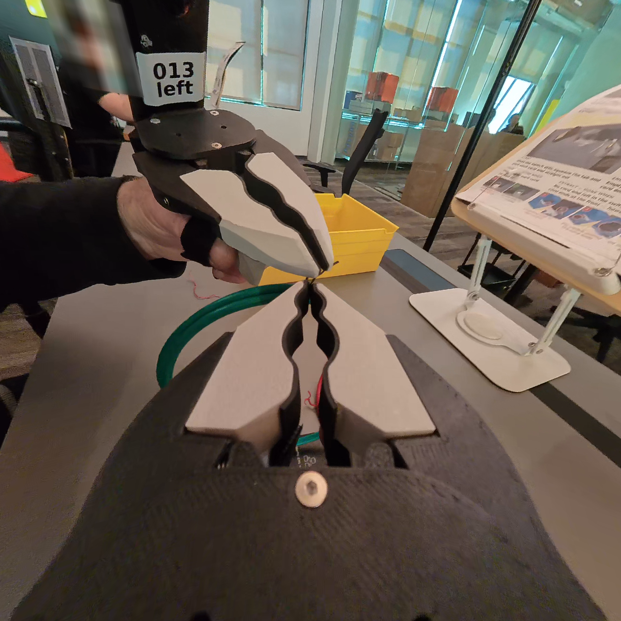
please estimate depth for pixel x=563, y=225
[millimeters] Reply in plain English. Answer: Pixel x=563, y=225 appears at a camera distance of 315 millimetres.
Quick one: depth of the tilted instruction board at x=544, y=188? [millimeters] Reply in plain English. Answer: Looking through the camera, the tilted instruction board at x=544, y=188 is about 361 millimetres away.
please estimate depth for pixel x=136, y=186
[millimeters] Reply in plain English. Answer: The z-distance from the camera to pixel x=136, y=186 is 196 millimetres.
